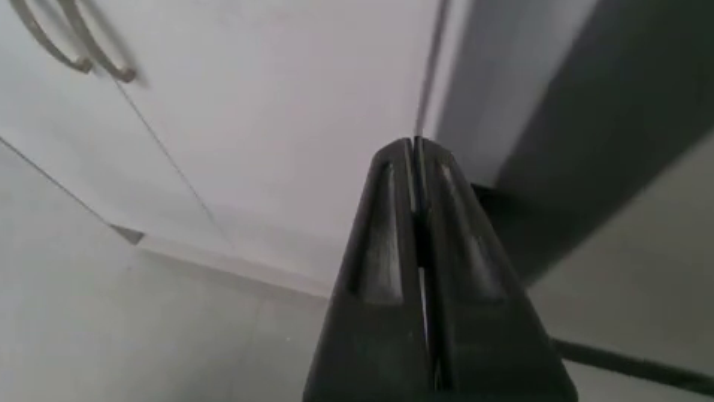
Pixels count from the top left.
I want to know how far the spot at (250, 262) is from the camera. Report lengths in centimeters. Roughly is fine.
I'd estimate 101 centimeters.
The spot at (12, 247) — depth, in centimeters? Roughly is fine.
110 centimeters, roughly.
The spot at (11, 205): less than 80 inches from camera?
yes
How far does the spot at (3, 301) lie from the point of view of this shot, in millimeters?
I'd say 1045 millimeters.
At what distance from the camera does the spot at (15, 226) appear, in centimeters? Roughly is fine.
112 centimeters.
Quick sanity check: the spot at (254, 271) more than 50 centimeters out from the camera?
yes
